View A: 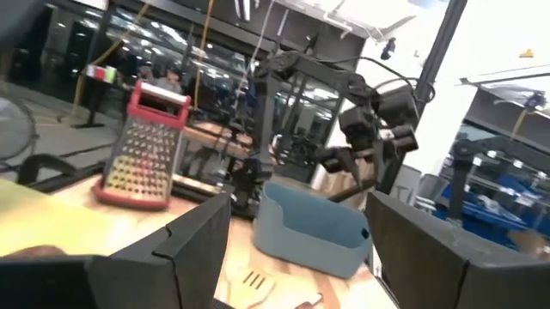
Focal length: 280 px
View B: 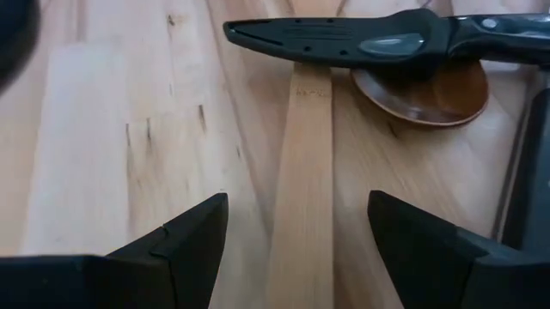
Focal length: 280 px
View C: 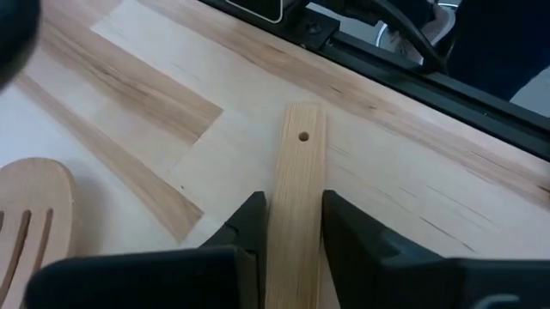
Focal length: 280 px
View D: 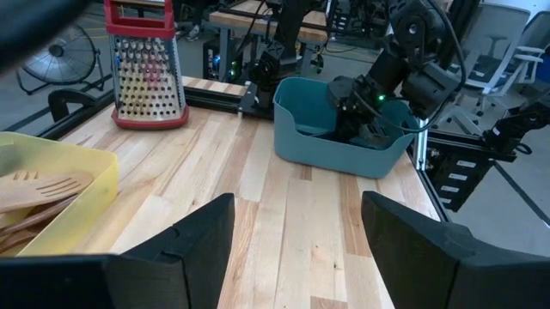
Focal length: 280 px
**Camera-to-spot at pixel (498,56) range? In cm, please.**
Approximately 261.7 centimeters.

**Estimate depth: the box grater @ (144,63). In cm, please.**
Approximately 53.3 centimeters.

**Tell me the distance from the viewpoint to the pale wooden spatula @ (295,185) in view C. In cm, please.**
Approximately 10.9 centimeters.

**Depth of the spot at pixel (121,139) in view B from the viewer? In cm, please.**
Approximately 13.2 centimeters.

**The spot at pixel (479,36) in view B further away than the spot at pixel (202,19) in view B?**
No.

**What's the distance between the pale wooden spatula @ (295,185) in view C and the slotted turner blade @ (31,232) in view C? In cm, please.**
Approximately 10.3 centimeters.

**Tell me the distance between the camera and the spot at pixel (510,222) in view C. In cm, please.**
Approximately 10.0 centimeters.

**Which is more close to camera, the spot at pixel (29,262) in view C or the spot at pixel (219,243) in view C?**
The spot at pixel (219,243) in view C.

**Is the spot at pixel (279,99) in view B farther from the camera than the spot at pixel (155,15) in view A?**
No.

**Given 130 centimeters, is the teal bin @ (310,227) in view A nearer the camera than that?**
Yes.

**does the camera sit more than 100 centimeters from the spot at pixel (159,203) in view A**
No.

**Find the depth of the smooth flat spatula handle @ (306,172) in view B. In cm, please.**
Approximately 11.7 centimeters.

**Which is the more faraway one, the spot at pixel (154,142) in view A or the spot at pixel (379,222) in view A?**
The spot at pixel (154,142) in view A.

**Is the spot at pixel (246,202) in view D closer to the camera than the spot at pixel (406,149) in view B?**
No.

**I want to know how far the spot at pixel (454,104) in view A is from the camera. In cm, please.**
Approximately 403.8 centimeters.

